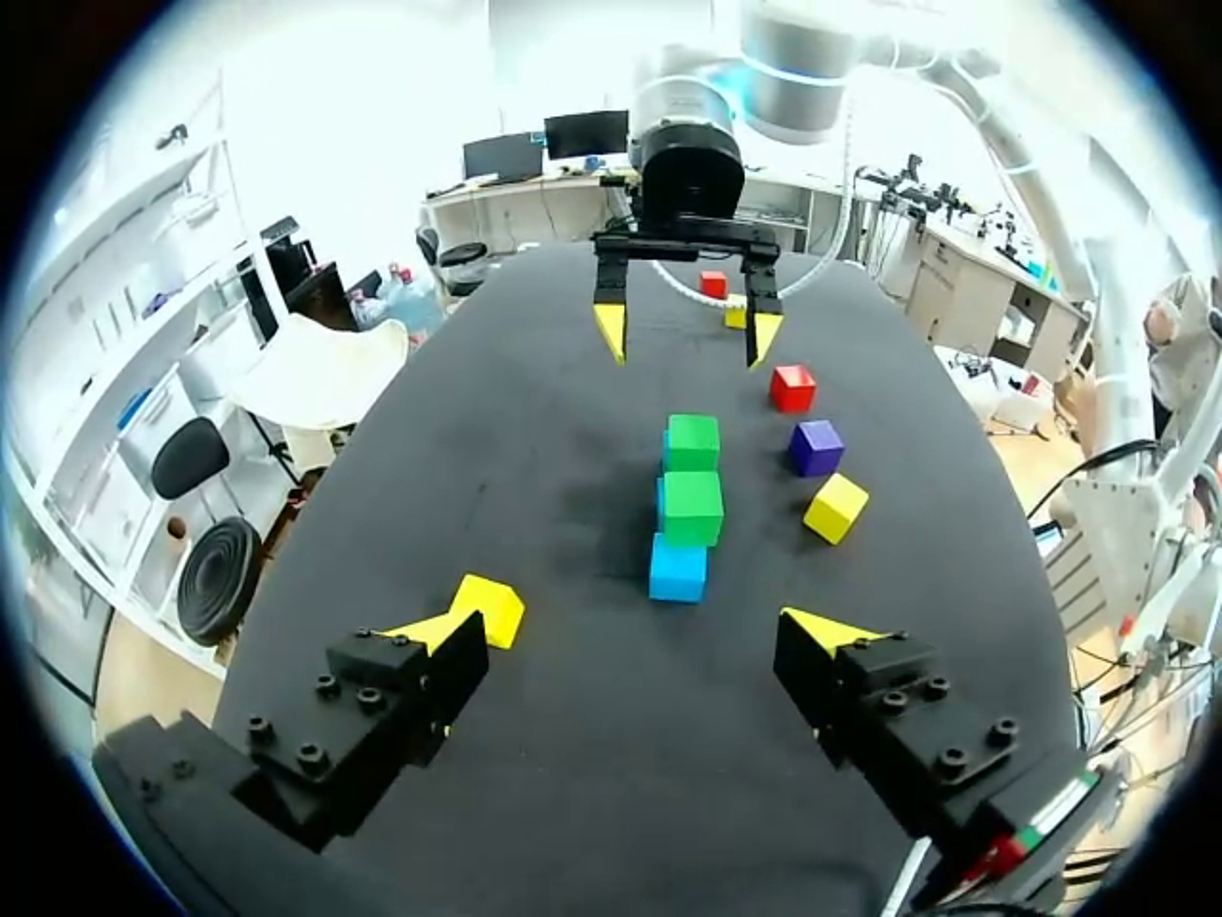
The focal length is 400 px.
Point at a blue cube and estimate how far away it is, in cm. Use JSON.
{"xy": [676, 568], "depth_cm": 21.6}
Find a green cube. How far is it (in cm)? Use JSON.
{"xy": [694, 511], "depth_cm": 20.6}
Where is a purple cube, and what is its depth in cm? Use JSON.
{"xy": [816, 449], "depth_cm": 27.1}
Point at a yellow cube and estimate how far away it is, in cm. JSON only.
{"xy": [837, 505], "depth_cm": 23.7}
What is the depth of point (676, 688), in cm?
19.7
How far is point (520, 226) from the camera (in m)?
2.716
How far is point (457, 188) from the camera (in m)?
2.168
